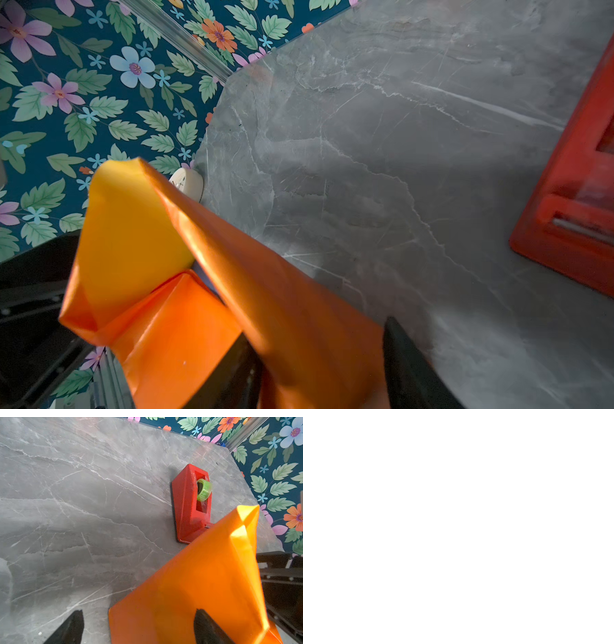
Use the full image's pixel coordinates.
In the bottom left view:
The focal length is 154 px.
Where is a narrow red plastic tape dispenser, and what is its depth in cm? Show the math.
Pixel: (187, 506)
Edge pixels: (172, 505), (211, 502)
Span in the image = sqrt((211 - 172)^2 + (505 - 502)^2) = 39 px
Actual span: about 8.2 cm
Depth = focal length * actual span / span in the image = 154 * 8.2 / 39 = 32.4 cm
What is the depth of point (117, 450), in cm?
35.0
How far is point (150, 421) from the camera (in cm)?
46.1
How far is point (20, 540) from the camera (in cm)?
20.3
